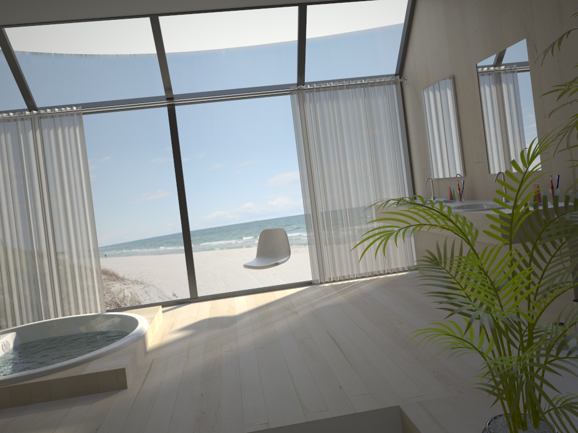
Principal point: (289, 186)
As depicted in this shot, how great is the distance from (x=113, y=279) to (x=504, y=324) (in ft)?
46.6

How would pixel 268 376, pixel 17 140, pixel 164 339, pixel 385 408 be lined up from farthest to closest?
pixel 17 140, pixel 164 339, pixel 268 376, pixel 385 408

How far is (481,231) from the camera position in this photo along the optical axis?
9.97 feet

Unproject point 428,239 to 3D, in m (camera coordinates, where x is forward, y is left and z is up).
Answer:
(4.90, -1.37, -0.52)

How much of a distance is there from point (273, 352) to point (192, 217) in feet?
40.3

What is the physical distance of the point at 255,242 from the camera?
15.5 metres

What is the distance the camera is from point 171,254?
15.0m

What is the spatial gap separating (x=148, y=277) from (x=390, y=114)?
11377mm

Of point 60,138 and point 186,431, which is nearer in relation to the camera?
point 186,431

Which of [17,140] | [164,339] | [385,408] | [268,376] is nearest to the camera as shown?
[385,408]

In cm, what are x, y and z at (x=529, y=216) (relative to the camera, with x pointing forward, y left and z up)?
(166, -80, -10)

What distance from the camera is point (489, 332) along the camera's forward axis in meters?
3.17

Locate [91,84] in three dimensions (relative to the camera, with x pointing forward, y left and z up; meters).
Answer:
(14.40, 5.69, 2.93)

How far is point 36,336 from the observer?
4.30 meters

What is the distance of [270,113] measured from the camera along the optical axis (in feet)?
50.9

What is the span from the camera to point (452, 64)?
4.26m

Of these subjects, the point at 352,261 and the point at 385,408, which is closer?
the point at 385,408

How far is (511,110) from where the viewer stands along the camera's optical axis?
3495 mm

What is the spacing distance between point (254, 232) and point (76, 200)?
34.9 feet

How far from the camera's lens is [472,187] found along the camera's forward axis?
4.17m

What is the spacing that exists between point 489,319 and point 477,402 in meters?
1.13

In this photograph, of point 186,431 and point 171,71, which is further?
point 171,71

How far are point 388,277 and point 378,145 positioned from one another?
55.1 inches
